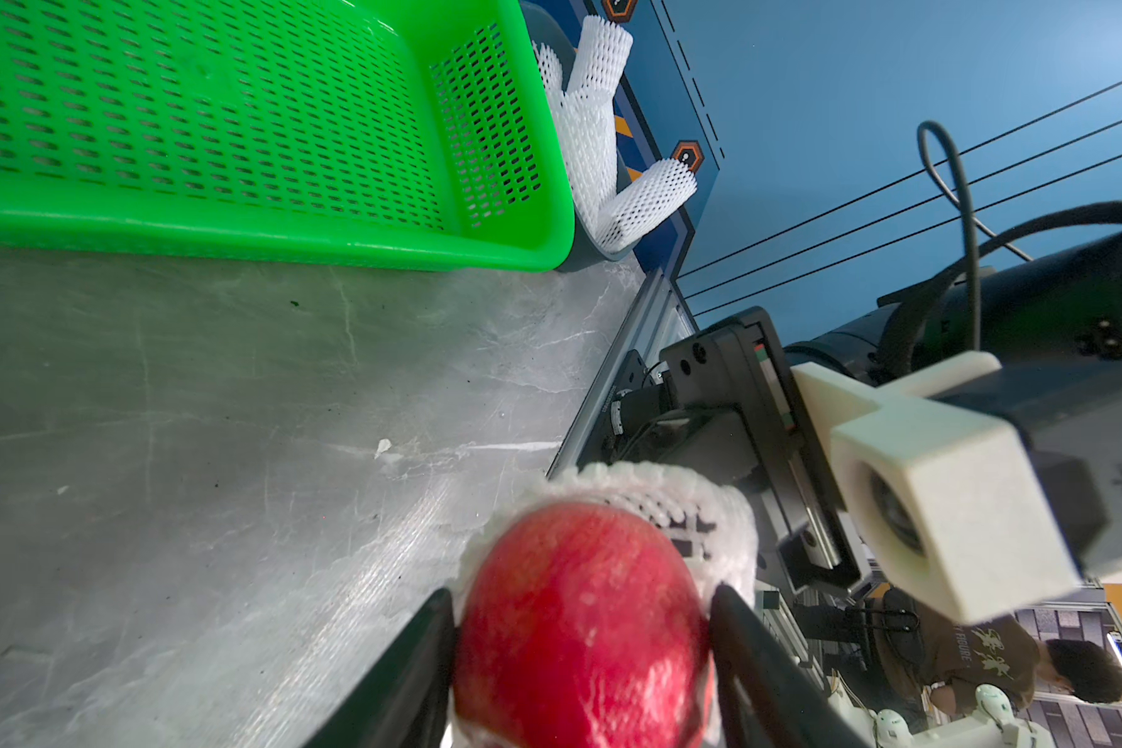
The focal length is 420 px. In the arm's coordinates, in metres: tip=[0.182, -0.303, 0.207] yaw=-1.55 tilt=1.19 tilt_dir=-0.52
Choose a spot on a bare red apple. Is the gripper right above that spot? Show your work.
Bare red apple: pixel (583, 674)
Spot straight below the gripper: (586, 609)
Error right in the image ≈ -0.010 m
Error up in the image ≈ -0.010 m
Image right, in the arm's axes = (cos(yaw), sin(yaw)) = (cos(-1.55), sin(-1.55)) = (0.021, -1.000)
Image up, in the arm's axes = (-sin(yaw), cos(yaw)) = (1.000, 0.021)
Move = error right * image right + error up * image up = -0.010 * (0.021, -1.000) + (-0.010) * (1.000, 0.021) = (-0.010, 0.010) m
Target = tip + move = (0.182, -0.303) + (-0.010, 0.010) = (0.172, -0.293) m
Length of the move = sqrt((-0.010)^2 + 0.010^2) = 0.014 m
Lined up (within 0.02 m)? 0.014 < 0.02, so yes
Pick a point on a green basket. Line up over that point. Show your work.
Green basket: pixel (332, 132)
Spot straight below the gripper: (586, 609)
Error right in the image ≈ -0.041 m
Error up in the image ≈ 0.262 m
Image right, in the arm's axes = (cos(yaw), sin(yaw)) = (cos(-1.55), sin(-1.55)) = (0.021, -1.000)
Image up, in the arm's axes = (-sin(yaw), cos(yaw)) = (1.000, 0.021)
Move = error right * image right + error up * image up = -0.041 * (0.021, -1.000) + 0.262 * (1.000, 0.021) = (0.261, 0.047) m
Target = tip + move = (0.182, -0.303) + (0.261, 0.047) = (0.443, -0.256) m
Length of the move = sqrt(0.261^2 + 0.047^2) = 0.265 m
Lined up already (within 0.02 m)? 0.265 >= 0.02, so no
